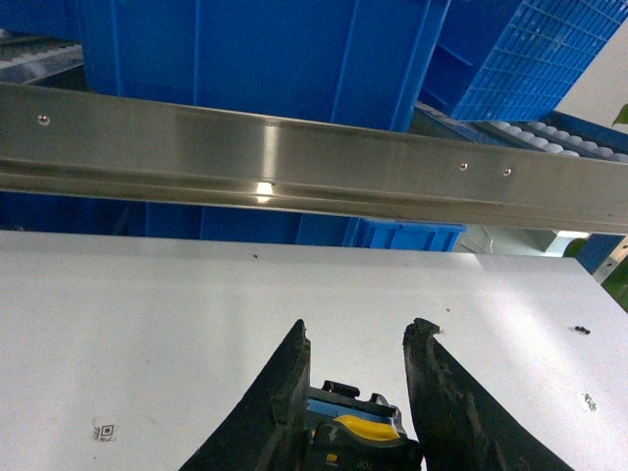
Taking depth into account, point (567, 440) and point (444, 390) are 42.3cm apart.
Of point (557, 56) and point (230, 367), the one nearer the lens is point (230, 367).
The z-distance from the camera to point (589, 283) is 61.6cm.
A string stretched from point (557, 56) to point (312, 117) would measure 59.9cm.
Point (567, 440) appears at a camera distance of 38.9cm.
Point (591, 326) sits 53.3cm from the camera.
The distance separating point (230, 367) and point (589, 283) is roughly 57.3cm.
